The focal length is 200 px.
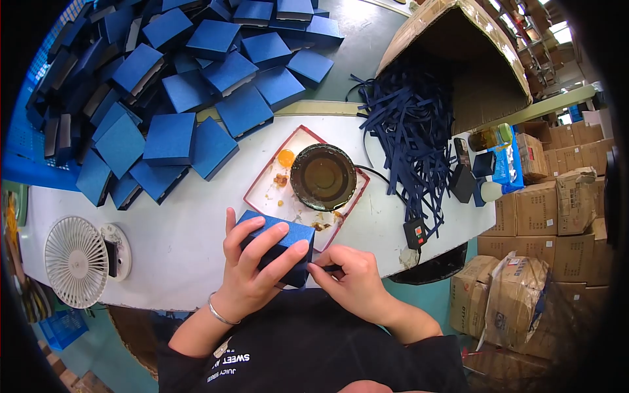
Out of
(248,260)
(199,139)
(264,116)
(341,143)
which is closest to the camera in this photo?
(248,260)

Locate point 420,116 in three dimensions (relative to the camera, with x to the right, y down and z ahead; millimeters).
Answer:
(294, -229, 462)

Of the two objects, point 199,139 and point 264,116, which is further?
point 264,116

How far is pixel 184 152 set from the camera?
27.8 centimetres

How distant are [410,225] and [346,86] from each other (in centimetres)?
39.0

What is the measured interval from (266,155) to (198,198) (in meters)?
0.16

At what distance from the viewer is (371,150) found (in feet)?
1.49

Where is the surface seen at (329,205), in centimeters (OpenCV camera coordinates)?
(2.9, 1.0, 34.1)

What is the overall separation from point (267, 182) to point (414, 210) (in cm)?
36.5

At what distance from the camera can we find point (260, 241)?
195 millimetres

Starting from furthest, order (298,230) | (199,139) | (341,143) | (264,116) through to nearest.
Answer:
(341,143) → (264,116) → (199,139) → (298,230)

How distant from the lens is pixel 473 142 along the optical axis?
58.0cm

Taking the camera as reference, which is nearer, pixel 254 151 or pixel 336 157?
pixel 336 157

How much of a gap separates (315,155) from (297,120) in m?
0.13

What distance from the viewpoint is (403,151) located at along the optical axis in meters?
0.47

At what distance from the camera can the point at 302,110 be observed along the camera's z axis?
1.372 ft

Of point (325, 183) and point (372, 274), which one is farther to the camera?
point (325, 183)

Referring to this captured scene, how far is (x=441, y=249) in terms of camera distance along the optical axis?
1.677 feet

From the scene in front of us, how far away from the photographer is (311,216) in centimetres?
40.9

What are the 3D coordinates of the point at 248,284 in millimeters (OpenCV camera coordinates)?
(-72, 95, 205)

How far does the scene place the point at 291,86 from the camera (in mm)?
382

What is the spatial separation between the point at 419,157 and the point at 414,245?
23.6 centimetres

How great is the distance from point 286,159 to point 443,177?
0.46 m
